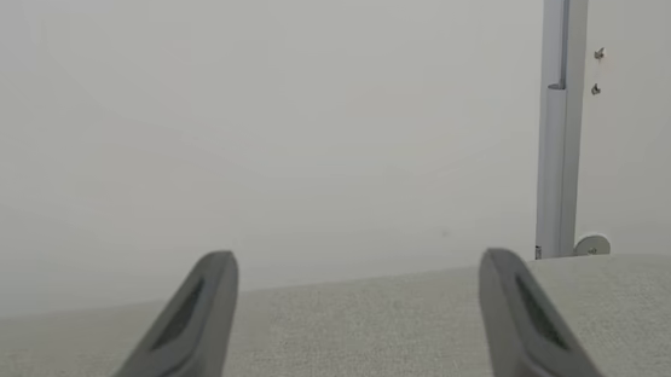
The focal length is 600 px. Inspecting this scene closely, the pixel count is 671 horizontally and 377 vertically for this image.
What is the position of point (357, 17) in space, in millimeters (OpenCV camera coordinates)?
(20, -160, 554)

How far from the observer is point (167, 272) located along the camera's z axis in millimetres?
641

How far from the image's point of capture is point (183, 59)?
0.558 meters

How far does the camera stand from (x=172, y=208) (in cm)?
61.5

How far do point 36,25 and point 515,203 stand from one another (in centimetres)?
50.1

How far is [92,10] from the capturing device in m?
0.536

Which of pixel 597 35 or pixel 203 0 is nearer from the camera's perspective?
pixel 203 0

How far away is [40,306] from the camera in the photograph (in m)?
0.647

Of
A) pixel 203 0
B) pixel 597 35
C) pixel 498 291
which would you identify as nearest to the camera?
pixel 498 291

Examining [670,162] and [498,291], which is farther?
[670,162]

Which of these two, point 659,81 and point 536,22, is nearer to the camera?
point 536,22

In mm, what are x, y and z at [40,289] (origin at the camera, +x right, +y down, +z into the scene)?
(-312, 107, 640)

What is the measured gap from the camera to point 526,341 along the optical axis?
0.284 ft

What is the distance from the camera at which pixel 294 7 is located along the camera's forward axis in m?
0.547

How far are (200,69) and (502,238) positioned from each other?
36.2 centimetres

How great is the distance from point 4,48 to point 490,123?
46.7cm

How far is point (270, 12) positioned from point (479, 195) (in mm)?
284

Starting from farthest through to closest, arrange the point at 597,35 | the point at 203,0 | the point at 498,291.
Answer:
1. the point at 597,35
2. the point at 203,0
3. the point at 498,291

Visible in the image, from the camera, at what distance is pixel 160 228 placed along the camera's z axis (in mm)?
622

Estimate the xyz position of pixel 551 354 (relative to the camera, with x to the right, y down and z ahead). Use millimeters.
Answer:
(30, 23, 84)

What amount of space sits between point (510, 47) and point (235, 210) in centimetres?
31.8

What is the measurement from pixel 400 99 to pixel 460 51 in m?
0.073

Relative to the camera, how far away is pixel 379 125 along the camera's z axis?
0.595m
